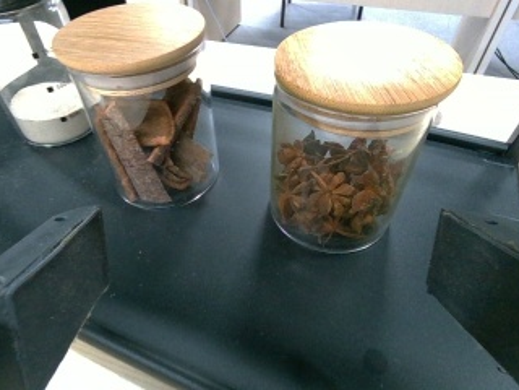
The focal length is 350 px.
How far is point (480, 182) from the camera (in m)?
0.20
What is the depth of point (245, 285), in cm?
16.5
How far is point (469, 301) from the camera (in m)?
0.08
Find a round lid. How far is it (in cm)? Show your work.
Position in the image: (364, 69)
Endpoints: (276, 68), (461, 68)
Span in the image = 461 - 276 = 185 px
True span ≈ 6.5 cm
Distance from the camera = focal length × true span / span in the image = 350 × 6.5 / 185 = 12.3 cm
